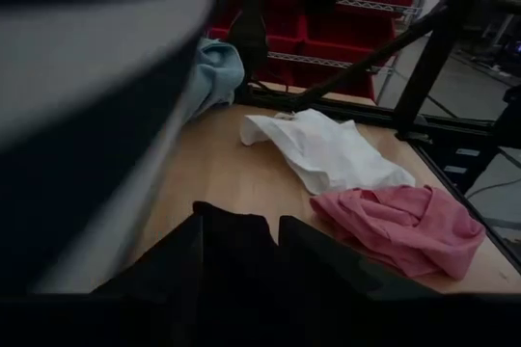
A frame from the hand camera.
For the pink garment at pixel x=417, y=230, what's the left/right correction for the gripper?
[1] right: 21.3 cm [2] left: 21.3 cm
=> [1]
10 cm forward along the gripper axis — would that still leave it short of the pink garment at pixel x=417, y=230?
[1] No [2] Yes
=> [2]
